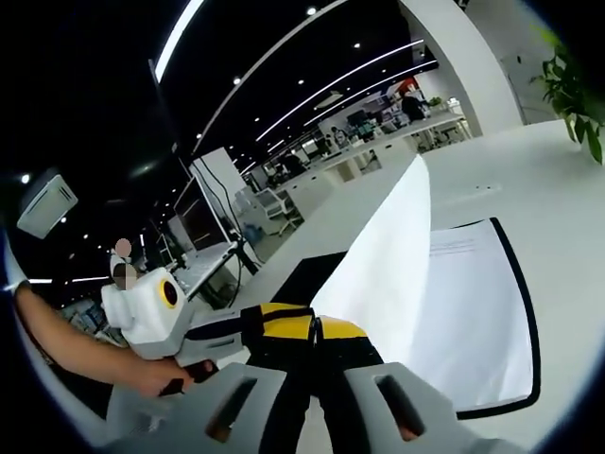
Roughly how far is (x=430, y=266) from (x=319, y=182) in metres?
2.51

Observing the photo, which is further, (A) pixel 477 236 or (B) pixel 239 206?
(B) pixel 239 206

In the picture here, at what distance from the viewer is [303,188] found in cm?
282.9

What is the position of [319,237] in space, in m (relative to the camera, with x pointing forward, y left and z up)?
(0.642, -0.027, -0.022)

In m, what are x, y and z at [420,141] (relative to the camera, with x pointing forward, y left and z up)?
(3.385, -2.268, 1.860)

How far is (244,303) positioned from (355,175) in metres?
3.23

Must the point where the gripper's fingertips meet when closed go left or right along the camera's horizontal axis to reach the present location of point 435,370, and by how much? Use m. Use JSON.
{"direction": "right", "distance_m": 0.120}

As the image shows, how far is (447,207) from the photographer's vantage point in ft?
1.23

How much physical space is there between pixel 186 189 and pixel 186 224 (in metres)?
0.19

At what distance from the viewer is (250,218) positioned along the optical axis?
3.84 meters

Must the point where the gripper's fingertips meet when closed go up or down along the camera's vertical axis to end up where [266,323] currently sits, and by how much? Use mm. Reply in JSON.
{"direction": "down", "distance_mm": 23}

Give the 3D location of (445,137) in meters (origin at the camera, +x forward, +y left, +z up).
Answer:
(3.010, -2.714, 1.881)

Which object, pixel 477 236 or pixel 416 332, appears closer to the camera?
pixel 416 332

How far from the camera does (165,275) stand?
145mm

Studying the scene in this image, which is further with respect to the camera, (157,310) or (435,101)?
(435,101)

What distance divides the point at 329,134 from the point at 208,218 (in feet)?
18.59

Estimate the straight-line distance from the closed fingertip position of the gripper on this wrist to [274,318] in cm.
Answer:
6.5

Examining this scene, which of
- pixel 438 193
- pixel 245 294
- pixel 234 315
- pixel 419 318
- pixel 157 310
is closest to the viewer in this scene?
pixel 157 310

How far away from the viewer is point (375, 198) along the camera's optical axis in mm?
673

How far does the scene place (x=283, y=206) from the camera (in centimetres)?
322.5

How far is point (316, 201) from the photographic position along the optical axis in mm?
2831

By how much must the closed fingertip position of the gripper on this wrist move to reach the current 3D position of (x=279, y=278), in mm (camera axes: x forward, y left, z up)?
(409, 91, -69)

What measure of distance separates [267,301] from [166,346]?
0.36m

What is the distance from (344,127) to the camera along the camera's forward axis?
5.34 m

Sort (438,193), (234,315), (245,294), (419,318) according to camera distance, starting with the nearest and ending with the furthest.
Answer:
1. (234,315)
2. (419,318)
3. (438,193)
4. (245,294)

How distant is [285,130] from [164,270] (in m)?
6.02

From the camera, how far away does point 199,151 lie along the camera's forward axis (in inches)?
162.24
